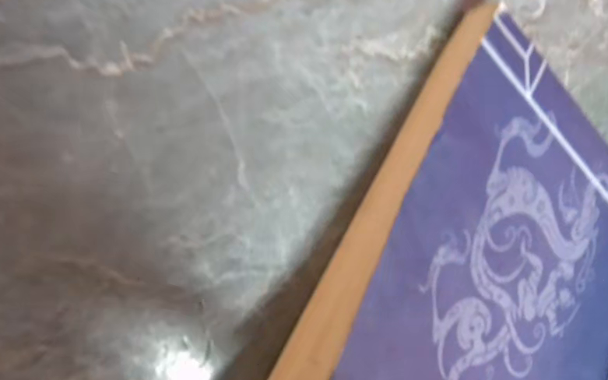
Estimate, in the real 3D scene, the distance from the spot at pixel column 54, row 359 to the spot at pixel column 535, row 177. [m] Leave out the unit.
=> 0.105
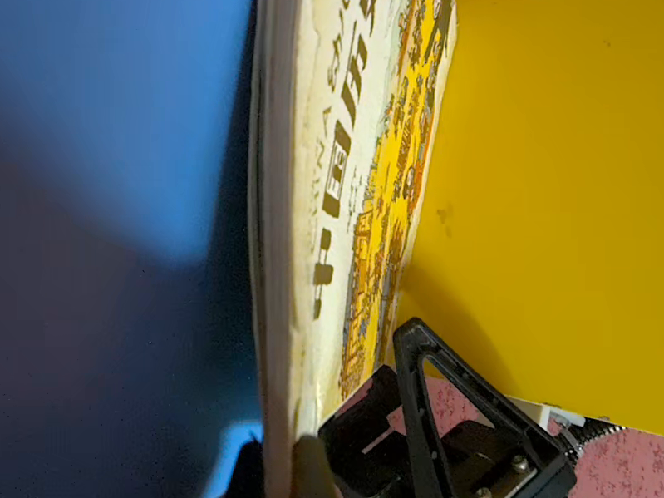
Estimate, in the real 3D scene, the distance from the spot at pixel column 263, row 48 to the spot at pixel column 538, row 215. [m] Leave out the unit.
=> 0.238
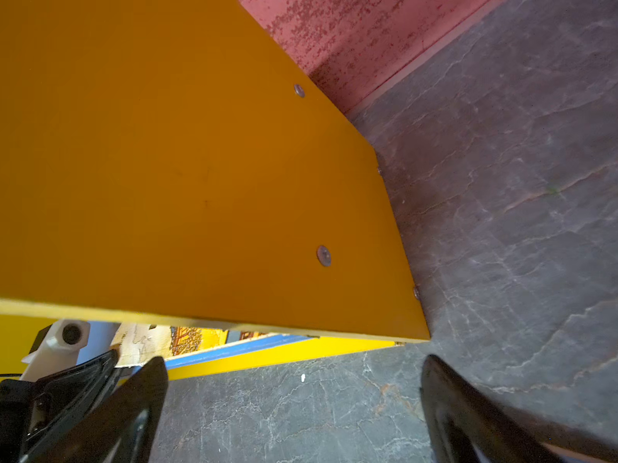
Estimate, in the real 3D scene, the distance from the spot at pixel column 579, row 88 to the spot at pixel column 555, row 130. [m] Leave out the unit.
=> 0.032
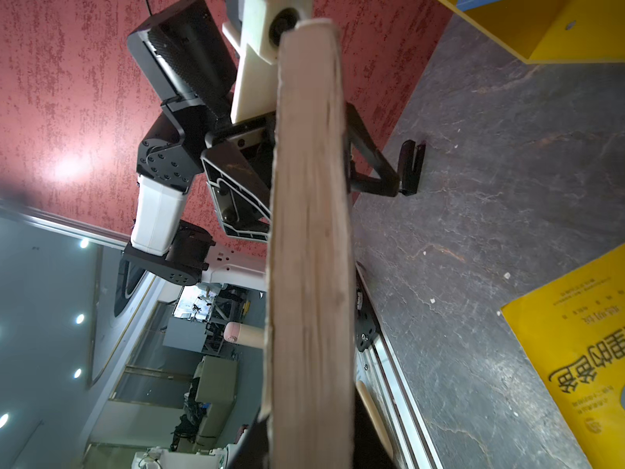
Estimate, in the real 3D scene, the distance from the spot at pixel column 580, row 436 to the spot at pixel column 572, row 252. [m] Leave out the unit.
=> 0.153
